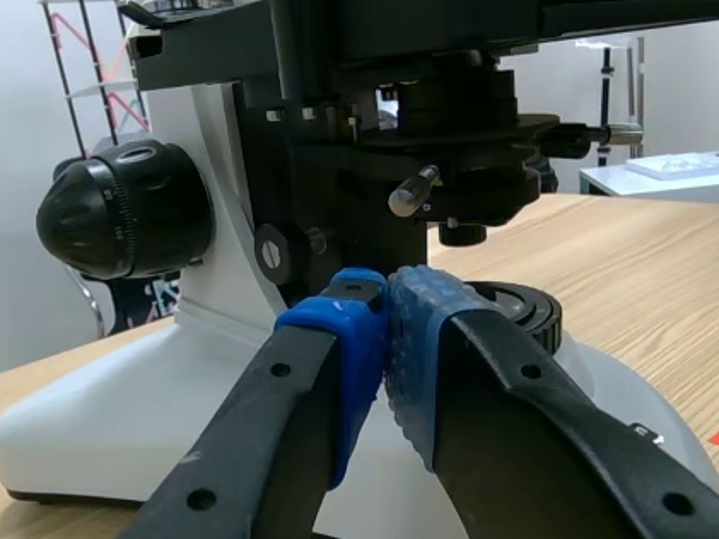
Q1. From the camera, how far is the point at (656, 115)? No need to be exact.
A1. about 2.39 m

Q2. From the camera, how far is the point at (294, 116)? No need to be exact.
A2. about 0.23 m

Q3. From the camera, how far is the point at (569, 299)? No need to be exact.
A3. about 0.47 m

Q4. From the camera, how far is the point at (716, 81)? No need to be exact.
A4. about 2.34 m

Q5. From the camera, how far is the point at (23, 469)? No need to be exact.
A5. about 0.27 m

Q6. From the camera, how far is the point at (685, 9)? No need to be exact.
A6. about 0.17 m

